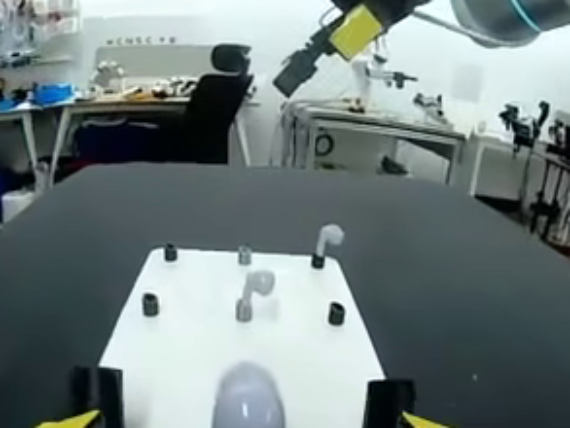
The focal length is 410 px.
From the camera's viewpoint, is pixel (481, 403) closer in than pixel (555, 199)? Reply YES or NO.
YES
Which lies at the greater depth: pixel (489, 141) or pixel (234, 98)? Answer in a sentence.
Given pixel (489, 141) and pixel (234, 98), the farther one from the lens is pixel (489, 141).
Please report the distance between the lens and pixel (275, 104). Answer in a sentence.
Pixel (275, 104) appears at a camera distance of 3.06m.
how far away is pixel (403, 172) from the camera in this shot
Answer in a sentence.
Relative to the camera, pixel (403, 172) sits at a depth of 2.95m.
how far apart pixel (489, 141) and pixel (234, 98)
Answer in a sentence.
The distance separating pixel (489, 141) and pixel (234, 98) is roughly 1.87m.
I want to know how far pixel (537, 47) is from the camera. Answer in a sentence.
Pixel (537, 47) lies at roughly 3.01m from the camera.
